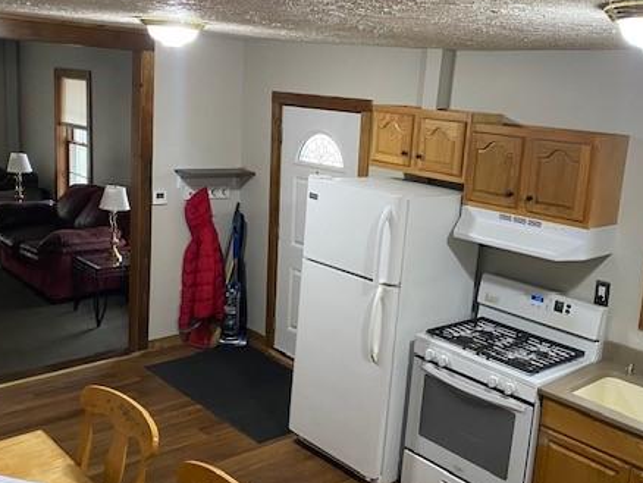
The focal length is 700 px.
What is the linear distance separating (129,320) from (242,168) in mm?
1452

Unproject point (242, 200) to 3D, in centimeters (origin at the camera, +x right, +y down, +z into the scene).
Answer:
(-62, -33, 564)

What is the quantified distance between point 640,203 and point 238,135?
3.25 meters

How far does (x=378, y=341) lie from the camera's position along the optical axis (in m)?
3.58

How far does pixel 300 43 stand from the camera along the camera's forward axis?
4824 mm

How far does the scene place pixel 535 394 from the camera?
10.1ft

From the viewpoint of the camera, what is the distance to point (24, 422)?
4232 millimetres

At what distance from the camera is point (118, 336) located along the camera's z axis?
5721 millimetres

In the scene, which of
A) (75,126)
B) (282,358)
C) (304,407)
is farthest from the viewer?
(75,126)

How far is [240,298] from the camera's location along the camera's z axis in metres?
5.62

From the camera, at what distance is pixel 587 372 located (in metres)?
3.28

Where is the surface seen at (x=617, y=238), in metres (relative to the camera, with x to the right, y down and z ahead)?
(1.43, -0.01, 3.34)

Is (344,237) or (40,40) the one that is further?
(40,40)

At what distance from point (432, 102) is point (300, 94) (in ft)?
4.10

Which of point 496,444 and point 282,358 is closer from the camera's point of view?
point 496,444

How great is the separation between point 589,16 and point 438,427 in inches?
88.6

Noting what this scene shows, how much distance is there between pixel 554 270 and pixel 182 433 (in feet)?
7.66

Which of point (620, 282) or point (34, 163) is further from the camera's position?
point (34, 163)

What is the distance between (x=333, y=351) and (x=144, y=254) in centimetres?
200

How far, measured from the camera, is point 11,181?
8605 mm

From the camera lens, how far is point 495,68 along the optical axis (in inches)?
149

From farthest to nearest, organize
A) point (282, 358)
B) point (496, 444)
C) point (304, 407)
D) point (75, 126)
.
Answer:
point (75, 126) → point (282, 358) → point (304, 407) → point (496, 444)

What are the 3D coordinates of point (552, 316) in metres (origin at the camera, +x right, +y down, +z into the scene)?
(1.19, 0.38, 3.56)
